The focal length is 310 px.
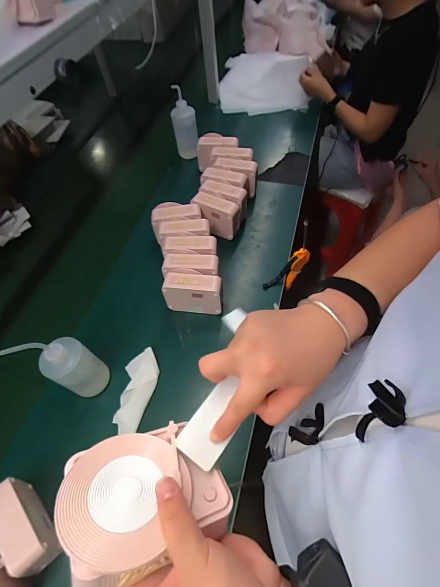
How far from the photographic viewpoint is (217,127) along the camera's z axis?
4.175 ft

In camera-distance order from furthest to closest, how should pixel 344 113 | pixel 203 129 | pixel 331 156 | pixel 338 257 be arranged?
pixel 338 257
pixel 203 129
pixel 331 156
pixel 344 113

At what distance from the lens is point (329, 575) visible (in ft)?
0.64

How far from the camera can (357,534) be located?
19.1 cm

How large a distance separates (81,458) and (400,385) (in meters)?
0.27

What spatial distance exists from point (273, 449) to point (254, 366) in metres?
0.17

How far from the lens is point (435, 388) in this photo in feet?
0.64

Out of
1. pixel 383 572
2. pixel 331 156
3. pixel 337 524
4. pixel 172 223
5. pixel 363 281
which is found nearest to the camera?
pixel 383 572

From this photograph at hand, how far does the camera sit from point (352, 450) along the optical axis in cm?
22.1

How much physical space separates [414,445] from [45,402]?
0.68m

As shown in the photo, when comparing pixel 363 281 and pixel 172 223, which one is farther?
pixel 172 223

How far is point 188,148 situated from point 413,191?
0.87 meters

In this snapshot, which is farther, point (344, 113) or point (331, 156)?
point (331, 156)

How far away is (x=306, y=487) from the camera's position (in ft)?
0.95

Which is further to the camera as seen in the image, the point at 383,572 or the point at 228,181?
the point at 228,181

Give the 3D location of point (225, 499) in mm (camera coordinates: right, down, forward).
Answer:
(5, 175, 260)

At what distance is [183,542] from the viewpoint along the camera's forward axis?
0.21 meters

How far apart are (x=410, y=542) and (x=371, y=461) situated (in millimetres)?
45

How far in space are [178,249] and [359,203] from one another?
0.86 meters

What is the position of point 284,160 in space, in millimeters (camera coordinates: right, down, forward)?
(211, -435, 997)

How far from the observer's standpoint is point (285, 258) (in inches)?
30.26

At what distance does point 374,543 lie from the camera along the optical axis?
178 millimetres
